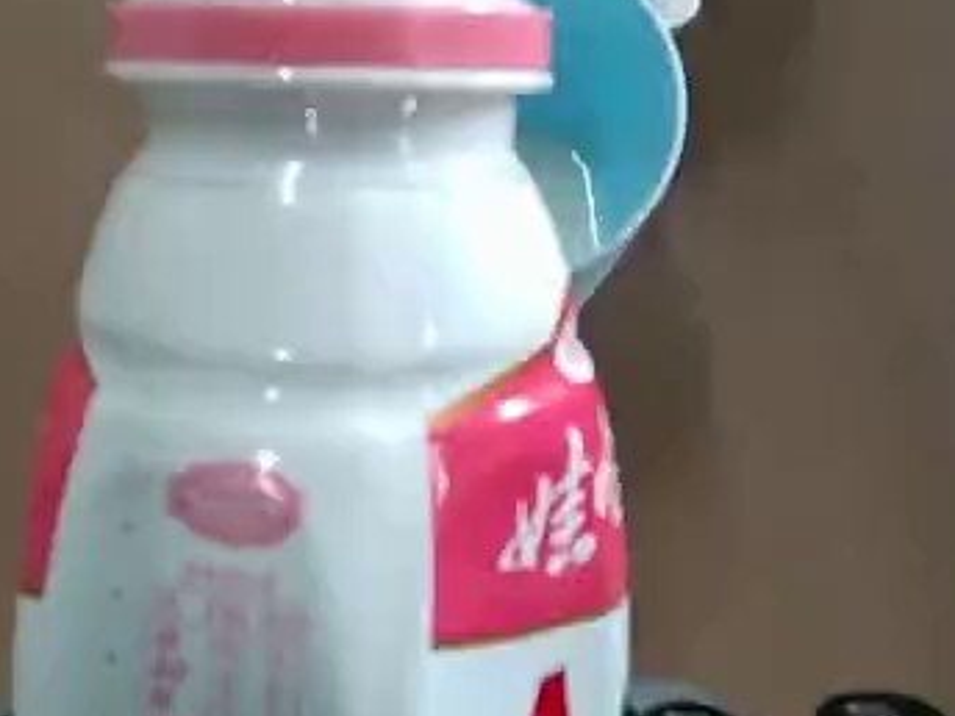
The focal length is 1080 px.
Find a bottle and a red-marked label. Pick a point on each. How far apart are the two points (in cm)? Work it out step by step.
Bottle: pixel (320, 625), depth ≈ 8.3 cm
Red-marked label: pixel (523, 473), depth ≈ 8.8 cm
Gap across the image ≈ 1.9 cm
Depth gap = 8.8 - 8.3 = 0.5 cm
Distance = sqrt(gap across the image^2 + depth gap^2) = sqrt(1.9^2 + 0.5^2) = 2.0 cm
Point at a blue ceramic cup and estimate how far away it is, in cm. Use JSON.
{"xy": [598, 140], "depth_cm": 23.0}
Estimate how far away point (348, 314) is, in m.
0.084
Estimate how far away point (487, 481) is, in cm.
8.6
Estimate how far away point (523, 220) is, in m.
0.093
